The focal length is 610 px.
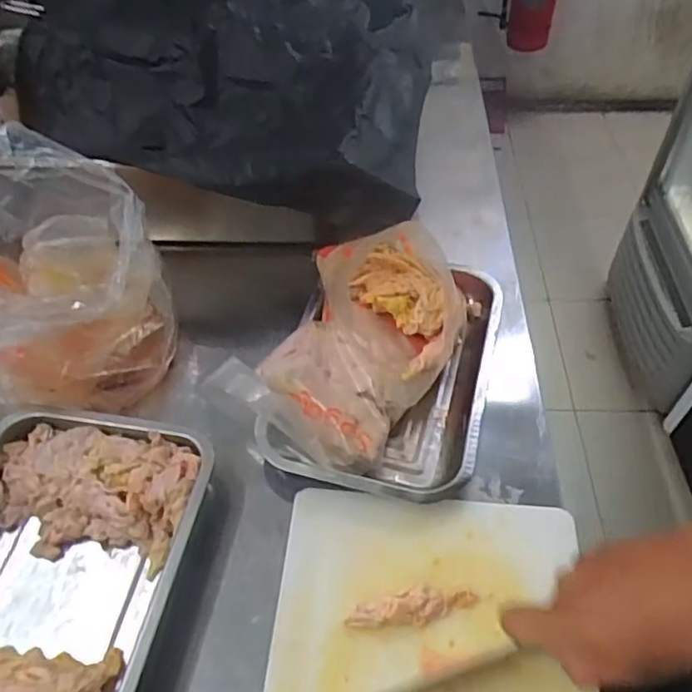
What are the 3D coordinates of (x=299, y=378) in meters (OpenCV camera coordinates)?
(-0.045, 0.030, 0.582)

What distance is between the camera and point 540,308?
6.186ft

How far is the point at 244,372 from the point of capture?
20.96 inches

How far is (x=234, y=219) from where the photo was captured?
75.4 centimetres

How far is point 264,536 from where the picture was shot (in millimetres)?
559

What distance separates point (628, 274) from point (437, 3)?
3.121ft

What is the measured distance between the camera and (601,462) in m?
1.59

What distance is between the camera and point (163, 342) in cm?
61.6

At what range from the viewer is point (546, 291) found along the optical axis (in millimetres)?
1919

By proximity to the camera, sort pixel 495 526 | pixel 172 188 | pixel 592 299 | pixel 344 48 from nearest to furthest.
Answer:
1. pixel 495 526
2. pixel 172 188
3. pixel 344 48
4. pixel 592 299

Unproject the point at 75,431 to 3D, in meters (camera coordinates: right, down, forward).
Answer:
(-0.254, 0.080, 0.574)

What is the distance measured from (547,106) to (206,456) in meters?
2.37

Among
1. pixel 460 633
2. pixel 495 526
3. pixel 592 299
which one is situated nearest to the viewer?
pixel 460 633

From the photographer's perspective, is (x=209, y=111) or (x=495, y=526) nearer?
(x=495, y=526)

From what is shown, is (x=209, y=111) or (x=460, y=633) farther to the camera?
(x=209, y=111)

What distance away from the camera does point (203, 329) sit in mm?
887

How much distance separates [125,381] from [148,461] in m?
0.09

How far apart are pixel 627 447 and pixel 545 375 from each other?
0.28 meters

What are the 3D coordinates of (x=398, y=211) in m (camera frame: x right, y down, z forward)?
(0.059, -0.149, 0.681)

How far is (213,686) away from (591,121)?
256.8 centimetres

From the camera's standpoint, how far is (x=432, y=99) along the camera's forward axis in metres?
1.01

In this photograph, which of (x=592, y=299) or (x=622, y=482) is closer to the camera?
(x=622, y=482)

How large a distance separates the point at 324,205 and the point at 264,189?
6.8 centimetres
